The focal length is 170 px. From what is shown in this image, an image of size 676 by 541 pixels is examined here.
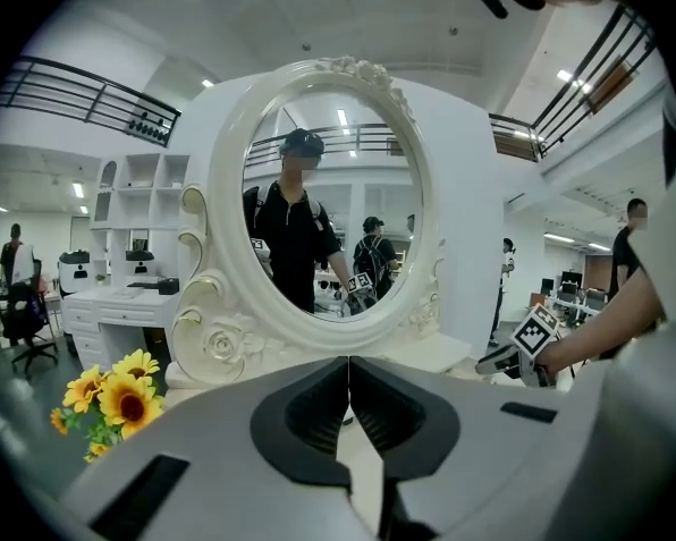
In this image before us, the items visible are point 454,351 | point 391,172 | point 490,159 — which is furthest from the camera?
point 391,172

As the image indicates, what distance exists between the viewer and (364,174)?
2831mm

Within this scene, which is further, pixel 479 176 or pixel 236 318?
pixel 479 176

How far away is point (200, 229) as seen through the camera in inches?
8.10

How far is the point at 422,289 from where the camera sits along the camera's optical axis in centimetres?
44.1

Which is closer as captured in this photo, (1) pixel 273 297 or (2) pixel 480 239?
(1) pixel 273 297

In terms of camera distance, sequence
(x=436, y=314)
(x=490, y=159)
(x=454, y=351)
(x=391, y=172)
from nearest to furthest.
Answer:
(x=454, y=351), (x=436, y=314), (x=490, y=159), (x=391, y=172)

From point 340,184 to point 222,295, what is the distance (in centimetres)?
316.8

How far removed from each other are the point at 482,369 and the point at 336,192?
319.1 cm

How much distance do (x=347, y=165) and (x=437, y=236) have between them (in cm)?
303.9

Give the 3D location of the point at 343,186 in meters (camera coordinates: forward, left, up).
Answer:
(2.942, -0.083, 1.530)

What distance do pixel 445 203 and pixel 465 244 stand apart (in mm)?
205

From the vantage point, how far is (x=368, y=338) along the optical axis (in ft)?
1.171

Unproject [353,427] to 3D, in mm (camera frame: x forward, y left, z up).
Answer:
(269, -27, -315)

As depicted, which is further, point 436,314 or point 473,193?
point 473,193

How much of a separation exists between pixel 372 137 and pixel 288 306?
3665 mm

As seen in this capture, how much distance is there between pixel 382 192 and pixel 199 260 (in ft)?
10.177

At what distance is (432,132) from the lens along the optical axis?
25.36 inches

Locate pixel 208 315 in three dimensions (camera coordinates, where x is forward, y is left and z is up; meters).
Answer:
(0.223, 0.199, -0.068)

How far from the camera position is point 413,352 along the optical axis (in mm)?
414

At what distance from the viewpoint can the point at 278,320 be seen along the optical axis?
0.265 m

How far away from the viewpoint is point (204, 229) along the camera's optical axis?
208 mm

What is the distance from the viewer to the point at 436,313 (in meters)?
0.499
